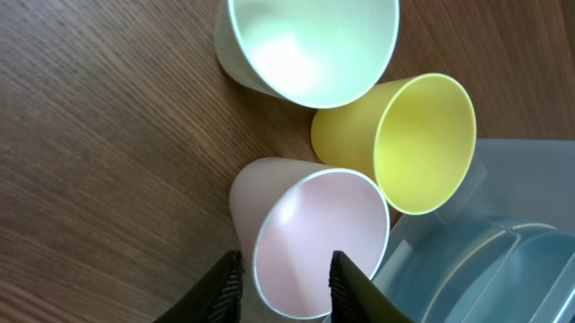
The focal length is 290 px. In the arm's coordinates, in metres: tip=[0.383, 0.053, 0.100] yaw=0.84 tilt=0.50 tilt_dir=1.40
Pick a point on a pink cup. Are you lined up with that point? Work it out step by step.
Pink cup: at (308, 206)
Going straight down, the gripper lands at: (215, 181)
Error right in the image: about 0.056 m
Error up in the image: about -0.017 m
Image right, in the arm's axes = (cos(yaw), sin(yaw)) = (cos(0.84), sin(0.84)) = (0.667, 0.745)
Image up, in the arm's axes = (-sin(yaw), cos(yaw)) = (-0.745, 0.667)
Move = error right * image right + error up * image up = 0.056 * (0.667, 0.745) + (-0.017) * (-0.745, 0.667) = (0.050, 0.030) m
Goal = tip + move = (0.383, 0.053) + (0.050, 0.030) = (0.433, 0.083) m
Length of the move = sqrt(0.050^2 + 0.030^2) = 0.058 m
Lined up (within 0.02 m)? 0.058 >= 0.02, so no
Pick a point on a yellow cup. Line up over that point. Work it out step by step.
Yellow cup: at (398, 135)
Going straight down, the gripper lands at: (215, 181)
Error right in the image: about 0.120 m
Error up in the image: about 0.030 m
Image right, in the arm's axes = (cos(yaw), sin(yaw)) = (cos(0.84), sin(0.84)) = (0.667, 0.745)
Image up, in the arm's axes = (-sin(yaw), cos(yaw)) = (-0.745, 0.667)
Move = error right * image right + error up * image up = 0.120 * (0.667, 0.745) + 0.030 * (-0.745, 0.667) = (0.058, 0.109) m
Goal = tip + move = (0.383, 0.053) + (0.058, 0.109) = (0.441, 0.162) m
Length of the move = sqrt(0.058^2 + 0.109^2) = 0.123 m
Lined up already (within 0.02 m)? 0.123 >= 0.02, so no
